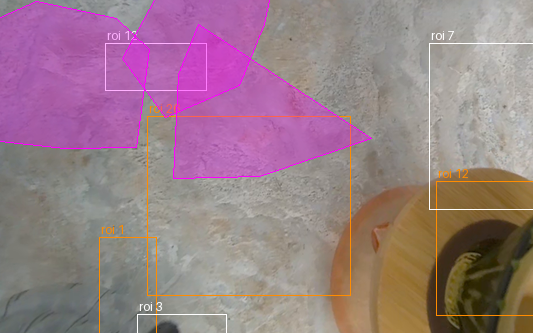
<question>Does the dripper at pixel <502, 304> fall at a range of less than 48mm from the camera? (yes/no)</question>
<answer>No</answer>
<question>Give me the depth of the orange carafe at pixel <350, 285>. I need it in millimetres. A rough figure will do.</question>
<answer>Approx. 222mm</answer>
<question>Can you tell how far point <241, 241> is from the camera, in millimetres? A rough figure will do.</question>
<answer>Approx. 250mm</answer>
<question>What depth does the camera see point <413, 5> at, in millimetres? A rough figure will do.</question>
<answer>Approx. 261mm</answer>
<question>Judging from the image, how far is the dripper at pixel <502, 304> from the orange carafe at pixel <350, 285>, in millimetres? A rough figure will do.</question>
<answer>Approx. 142mm</answer>
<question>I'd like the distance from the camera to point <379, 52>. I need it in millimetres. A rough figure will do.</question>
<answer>Approx. 258mm</answer>
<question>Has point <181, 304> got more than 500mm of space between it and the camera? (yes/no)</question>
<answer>No</answer>
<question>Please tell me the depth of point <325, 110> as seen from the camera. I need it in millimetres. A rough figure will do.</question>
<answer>Approx. 255mm</answer>
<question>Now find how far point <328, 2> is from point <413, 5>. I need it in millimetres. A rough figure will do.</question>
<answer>Approx. 63mm</answer>
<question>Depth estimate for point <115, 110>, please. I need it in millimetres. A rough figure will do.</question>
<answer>Approx. 256mm</answer>
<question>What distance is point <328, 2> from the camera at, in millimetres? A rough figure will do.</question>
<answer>Approx. 261mm</answer>
